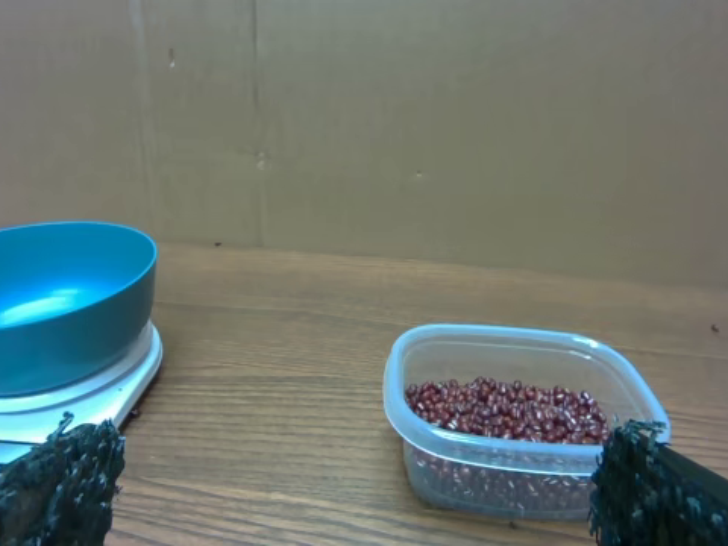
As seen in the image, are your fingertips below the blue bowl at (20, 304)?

Yes.

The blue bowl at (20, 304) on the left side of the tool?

Yes.

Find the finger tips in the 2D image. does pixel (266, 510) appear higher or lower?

Lower.

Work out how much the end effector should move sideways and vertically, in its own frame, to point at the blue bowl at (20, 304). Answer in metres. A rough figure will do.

0.28 m to the left / 0.12 m down.

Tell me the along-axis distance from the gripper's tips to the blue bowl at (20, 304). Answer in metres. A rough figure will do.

0.27 m.

